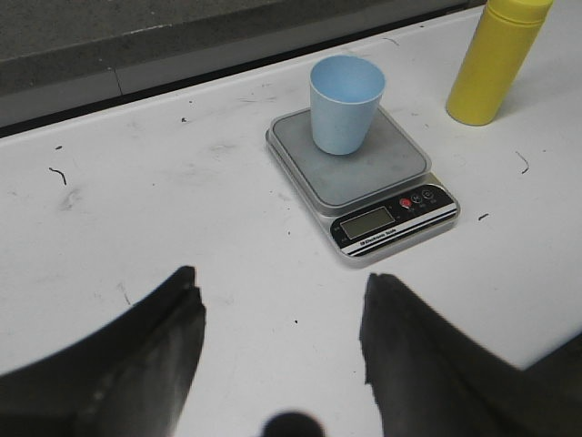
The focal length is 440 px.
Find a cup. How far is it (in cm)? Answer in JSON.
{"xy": [348, 84], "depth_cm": 47.5}
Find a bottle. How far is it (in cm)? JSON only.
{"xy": [510, 23], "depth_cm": 47.1}
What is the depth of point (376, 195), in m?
0.461
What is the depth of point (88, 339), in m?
0.080
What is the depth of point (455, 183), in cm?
51.9
